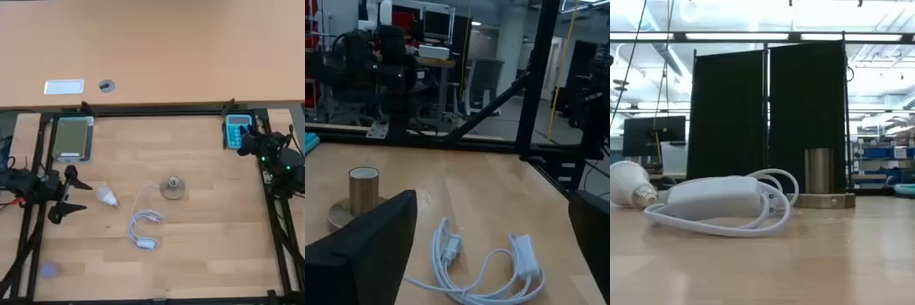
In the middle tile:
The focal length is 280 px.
[INFO] fingertip-to-socket located at [362, 195] lateral offset: 17 cm left.
[INFO] range to the socket located at [362, 195]: 40 cm.
